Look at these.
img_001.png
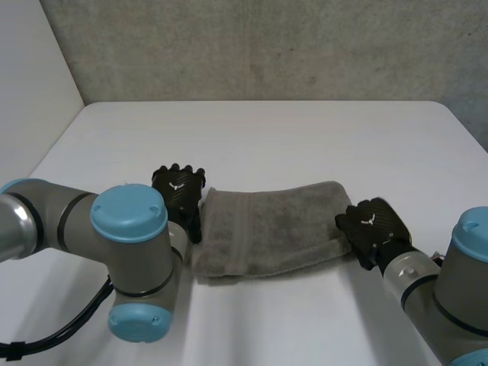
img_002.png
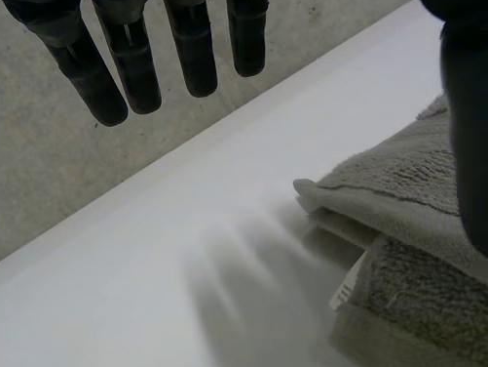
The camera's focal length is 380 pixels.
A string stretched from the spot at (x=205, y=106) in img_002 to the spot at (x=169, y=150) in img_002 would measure 10 cm.
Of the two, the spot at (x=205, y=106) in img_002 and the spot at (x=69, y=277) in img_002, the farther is the spot at (x=205, y=106) in img_002.
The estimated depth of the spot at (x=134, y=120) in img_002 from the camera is 64 cm.
